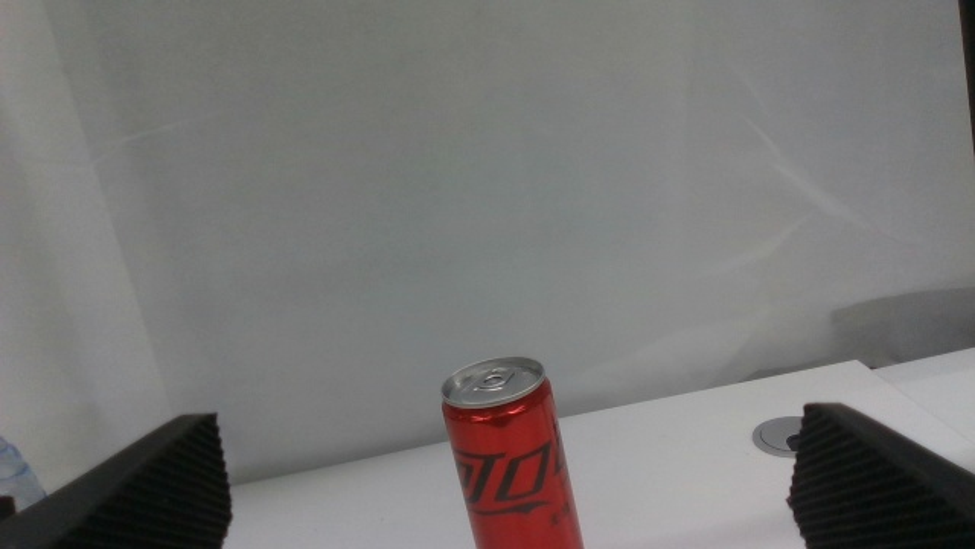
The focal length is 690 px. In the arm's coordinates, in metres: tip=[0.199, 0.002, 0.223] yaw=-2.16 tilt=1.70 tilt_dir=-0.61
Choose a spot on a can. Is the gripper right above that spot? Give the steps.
Can: at (511, 456)
Where the gripper would land: below the image
Error right in the image ≈ -0.013 m
Error up in the image ≈ 0.172 m
Image right, in the arm's axes = (cos(yaw), sin(yaw)) = (cos(-2.16), sin(-2.16)) = (-0.556, -0.831)
Image up, in the arm's axes = (-sin(yaw), cos(yaw)) = (0.831, -0.556)
Move = error right × image right + error up × image up = -0.013 × (-0.556, -0.831) + 0.172 × (0.831, -0.556) = (0.150, -0.085) m
Target = tip + move = (0.199, 0.002) + (0.150, -0.085) = (0.349, -0.083) m
Length of the move = √(0.150² + (-0.085)²) = 0.172 m
Lined up (within 0.02 m)? 0.172 ≥ 0.02, so no
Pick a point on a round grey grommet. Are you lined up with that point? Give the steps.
Round grey grommet: at (785, 435)
Where the gripper would land: below the image
Error right in the image ≈ 0.171 m
Error up in the image ≈ 0.357 m
Image right, in the arm's axes = (cos(yaw), sin(yaw)) = (cos(-2.16), sin(-2.16)) = (-0.556, -0.831)
Image up, in the arm's axes = (-sin(yaw), cos(yaw)) = (0.831, -0.556)
Move = error right × image right + error up × image up = 0.171 × (-0.556, -0.831) + 0.357 × (0.831, -0.556) = (0.202, -0.341) m
Target = tip + move = (0.199, 0.002) + (0.202, -0.341) = (0.401, -0.339) m
Length of the move = √(0.202² + (-0.341)²) = 0.396 m
Lined up (within 0.02 m)? 0.396 ≥ 0.02, so no
